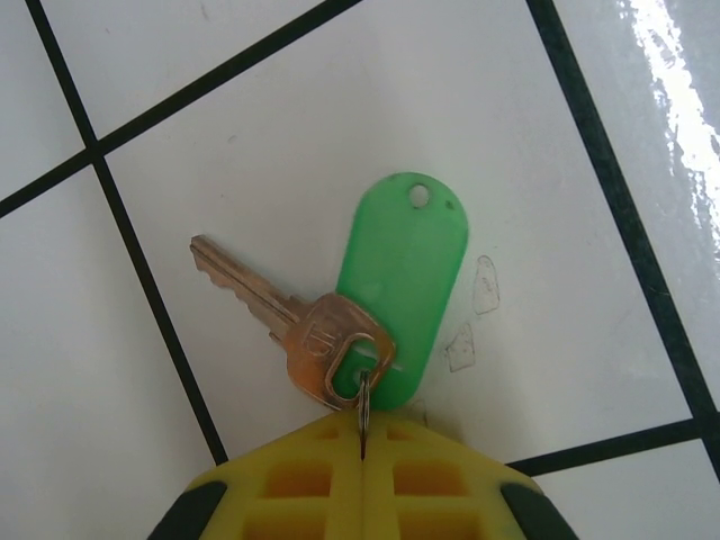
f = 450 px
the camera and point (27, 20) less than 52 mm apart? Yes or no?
no
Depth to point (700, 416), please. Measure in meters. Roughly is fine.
Somewhere near 0.08 m.
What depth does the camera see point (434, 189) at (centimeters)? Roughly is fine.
9 cm, roughly.
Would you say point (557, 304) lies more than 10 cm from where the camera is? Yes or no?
no
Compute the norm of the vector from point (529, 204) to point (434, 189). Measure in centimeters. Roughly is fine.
Estimated: 2 cm.
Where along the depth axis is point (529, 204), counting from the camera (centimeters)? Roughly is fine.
Depth: 8 cm.
